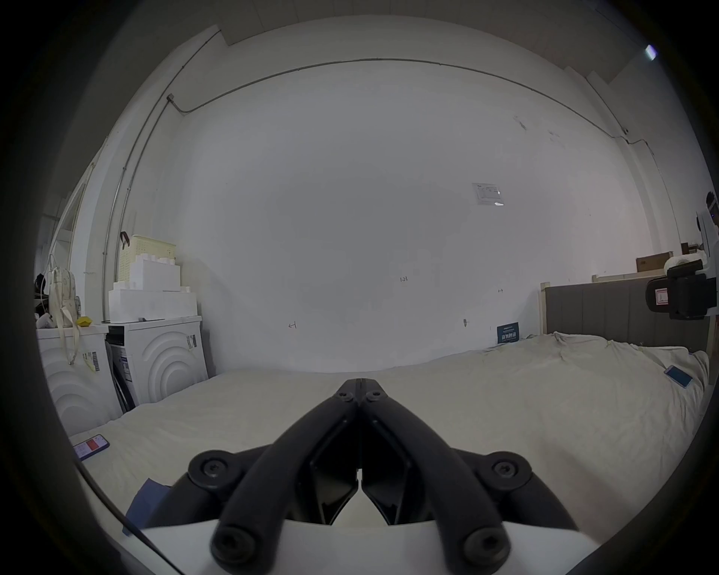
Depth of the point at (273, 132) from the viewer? Estimated at 122.1 centimetres.
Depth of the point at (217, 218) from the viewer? Estimated at 120.6 centimetres.
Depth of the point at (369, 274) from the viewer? Estimated at 114.7 centimetres.
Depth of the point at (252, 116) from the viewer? Estimated at 124.6 centimetres.
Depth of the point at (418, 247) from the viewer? Estimated at 114.8 centimetres.
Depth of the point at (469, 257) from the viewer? Estimated at 113.8 centimetres.
